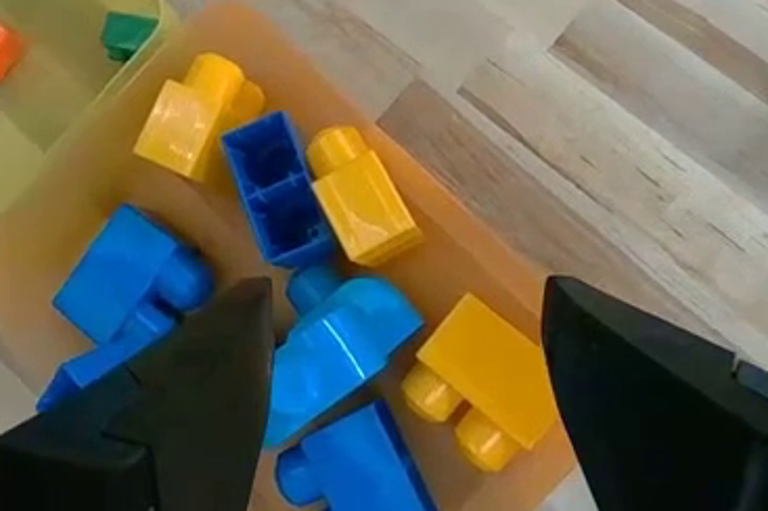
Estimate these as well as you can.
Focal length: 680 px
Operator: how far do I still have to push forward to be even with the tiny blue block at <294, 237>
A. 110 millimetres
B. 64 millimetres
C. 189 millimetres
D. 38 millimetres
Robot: C
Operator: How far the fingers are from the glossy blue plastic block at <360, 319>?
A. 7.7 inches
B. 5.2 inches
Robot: A
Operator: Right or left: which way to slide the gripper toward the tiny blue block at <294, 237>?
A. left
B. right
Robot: A
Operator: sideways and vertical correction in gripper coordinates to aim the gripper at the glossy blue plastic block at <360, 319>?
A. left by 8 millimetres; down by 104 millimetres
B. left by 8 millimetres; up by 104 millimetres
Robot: A
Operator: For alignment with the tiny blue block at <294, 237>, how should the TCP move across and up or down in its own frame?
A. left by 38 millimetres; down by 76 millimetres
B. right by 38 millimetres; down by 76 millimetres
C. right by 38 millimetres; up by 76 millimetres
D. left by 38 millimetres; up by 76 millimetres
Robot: A
